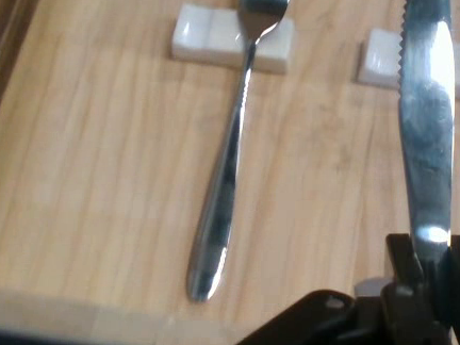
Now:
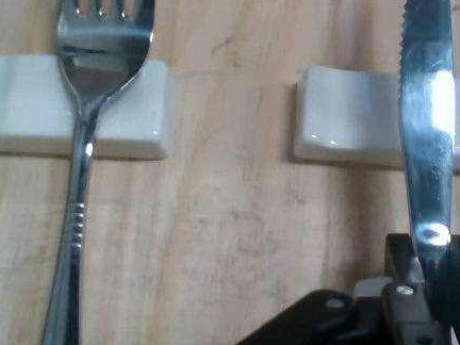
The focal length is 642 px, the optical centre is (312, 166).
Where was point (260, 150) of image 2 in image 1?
[339, 75]
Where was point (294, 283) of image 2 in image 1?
[352, 146]
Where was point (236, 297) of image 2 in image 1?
[320, 149]
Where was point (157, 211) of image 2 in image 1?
[280, 101]
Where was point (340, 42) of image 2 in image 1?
[391, 20]
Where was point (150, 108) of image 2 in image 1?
[283, 43]
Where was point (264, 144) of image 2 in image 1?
[342, 72]
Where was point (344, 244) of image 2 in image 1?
[382, 129]
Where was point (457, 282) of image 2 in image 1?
on the gripper
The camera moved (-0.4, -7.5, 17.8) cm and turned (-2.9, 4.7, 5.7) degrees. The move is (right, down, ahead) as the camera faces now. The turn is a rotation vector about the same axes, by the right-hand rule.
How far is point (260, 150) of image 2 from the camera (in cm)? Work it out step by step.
In image 1: (339, 75)
Lens distortion: small
Corrected for the turn = (339, 75) rotated by (2.9, -4.7, -5.7) degrees = (276, 42)
Disparity in y = 42 - 150 = -108 px
Pixels from centre = 42 - 166 = -124 px
Depth = (focal length * move down - pixels from centre * move ahead) / disparity = (642 * (-7.5) - (-124) * 17.8) / (-108) = (-4815 - (-2207.2)) / (-108) = -2607.8 / (-108) = 24.1 cm
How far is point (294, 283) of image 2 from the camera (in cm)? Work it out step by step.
In image 1: (352, 146)
Lens distortion: small
Corrected for the turn = (352, 146) rotated by (2.9, -4.7, -5.7) degrees = (296, 112)
Disparity in y = 112 - 283 = -171 px
Pixels from centre = 112 - 166 = -54 px
Depth = (focal length * move down - pixels from centre * move ahead) / disparity = (642 * (-7.5) - (-54) * 17.8) / (-171) = (-4815 - (-961.2)) / (-171) = -3853.8 / (-171) = 22.5 cm
